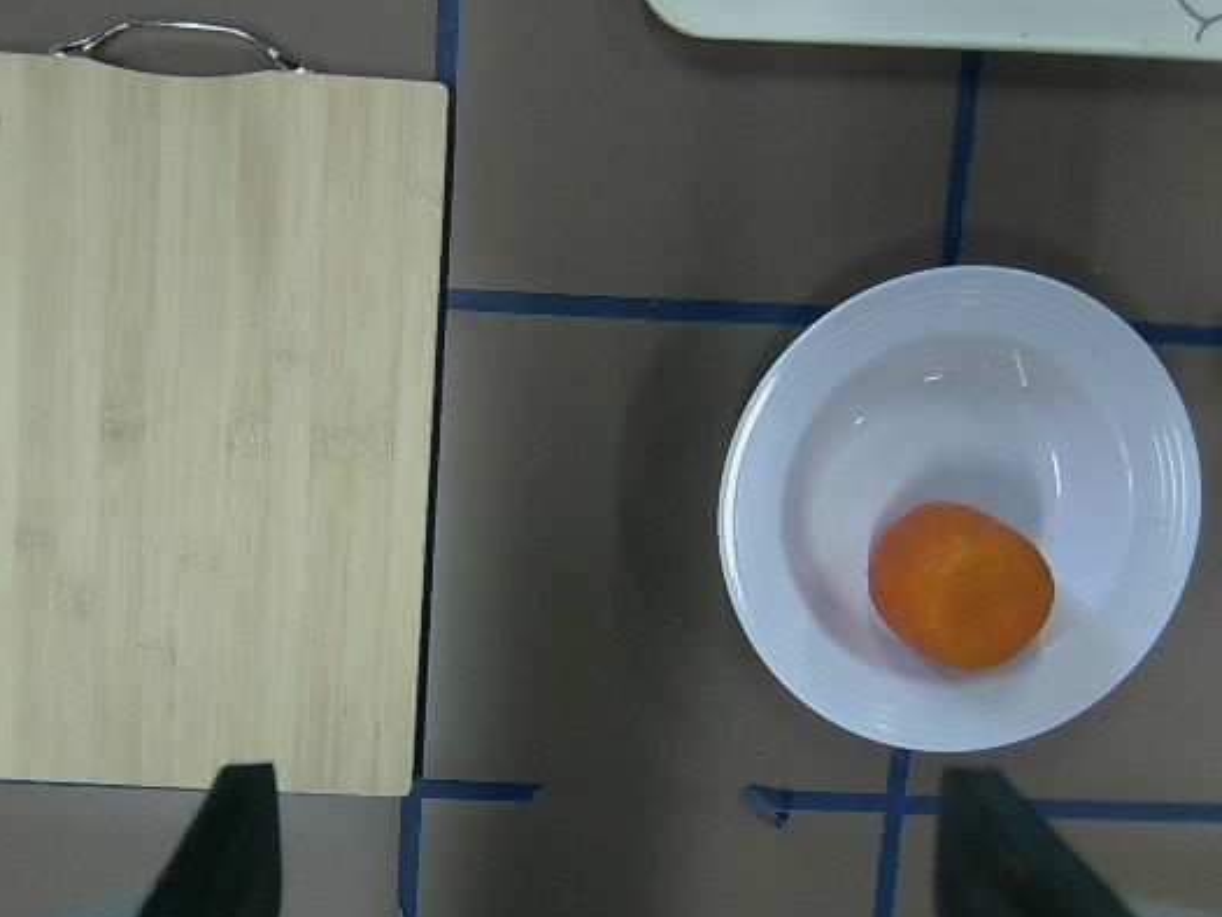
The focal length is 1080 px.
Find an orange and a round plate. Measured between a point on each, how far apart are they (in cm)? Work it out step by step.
Orange: at (960, 583), depth: about 45.3 cm
Round plate: at (985, 389), depth: about 49.9 cm
Difference in the image plane: about 9.0 cm
Depth difference = 49.9 - 45.3 = 4.6 cm
Distance = sqrt(difference in the image plane^2 + depth difference^2) = sqrt(9.0^2 + 4.6^2) = 10.1 cm
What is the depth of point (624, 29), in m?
0.49
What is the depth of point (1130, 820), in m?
0.54
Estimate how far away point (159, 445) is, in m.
0.50
